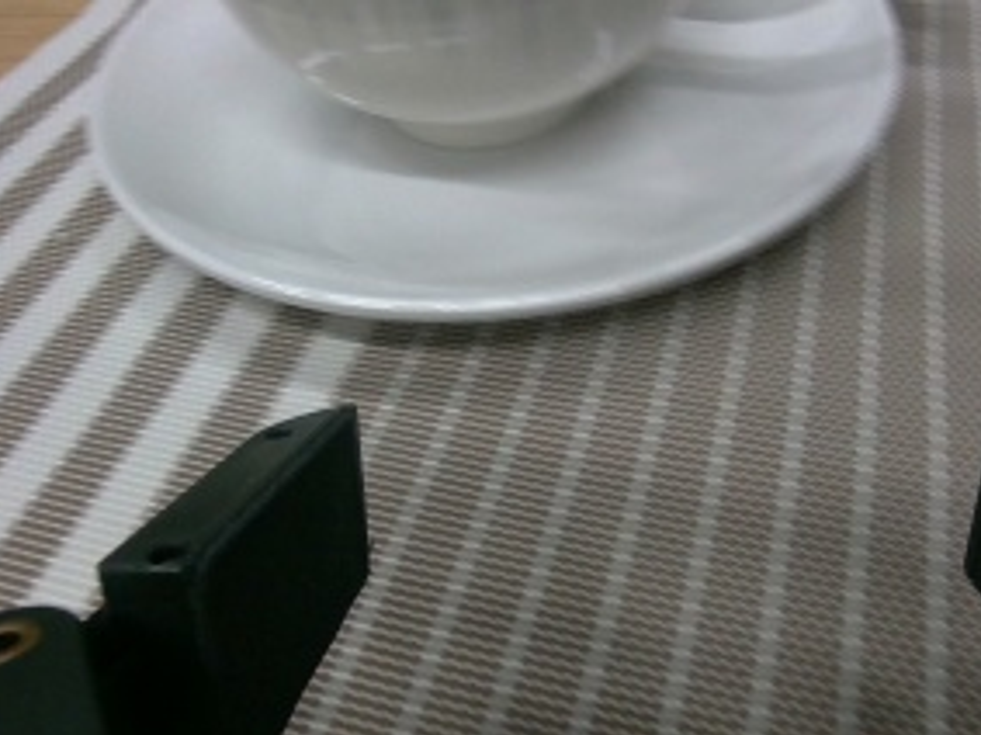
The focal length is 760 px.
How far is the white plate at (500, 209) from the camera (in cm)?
16.7
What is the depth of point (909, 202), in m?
0.175
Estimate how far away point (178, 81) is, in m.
0.196
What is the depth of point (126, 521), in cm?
13.5
